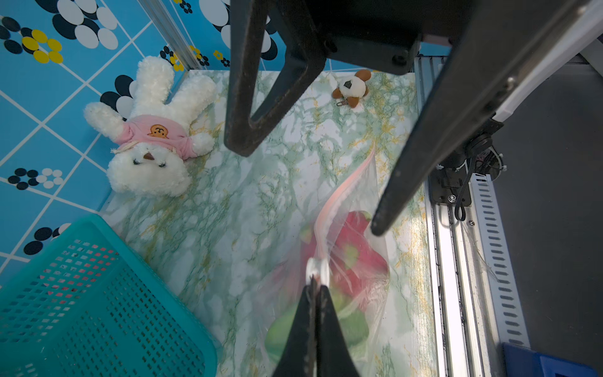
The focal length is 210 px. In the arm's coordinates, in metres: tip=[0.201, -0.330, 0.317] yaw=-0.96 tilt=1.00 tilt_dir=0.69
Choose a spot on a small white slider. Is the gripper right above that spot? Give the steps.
Small white slider: at (317, 269)
Spot straight below the gripper: (333, 306)
Gap right in the image ≈ 0.002 m
Gap up in the image ≈ 0.010 m
Image right, in the arm's axes = (cos(yaw), sin(yaw)) = (cos(-0.96), sin(-0.96)) = (0.574, -0.819)
Image up, in the arm's axes = (-sin(yaw), cos(yaw)) = (0.819, 0.574)
Move = gap right × image right + gap up × image up = 0.002 × (0.574, -0.819) + 0.010 × (0.819, 0.574) = (0.009, 0.004) m
New position = tip + move = (0.201, -0.330) + (0.009, 0.004) = (0.210, -0.326) m
Length of the move = √(0.009² + 0.004²) = 0.010 m
Lined up (within 0.02 m)? 0.010 < 0.02, so yes
